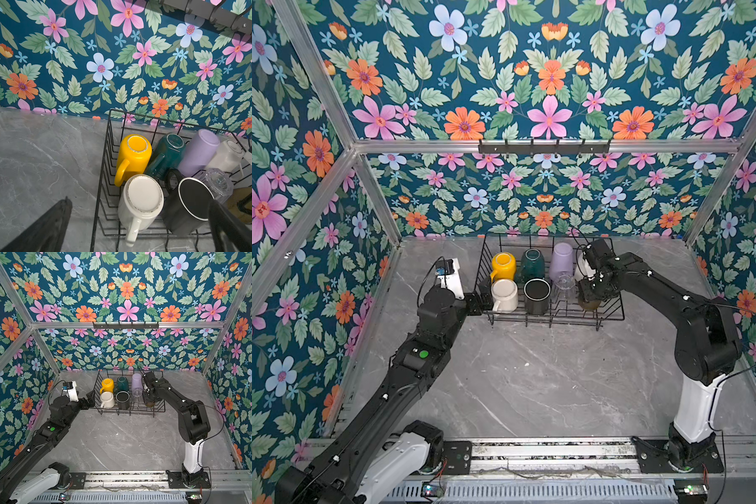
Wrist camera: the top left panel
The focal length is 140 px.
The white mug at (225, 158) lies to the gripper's right.
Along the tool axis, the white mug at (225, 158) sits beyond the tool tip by 26 cm.
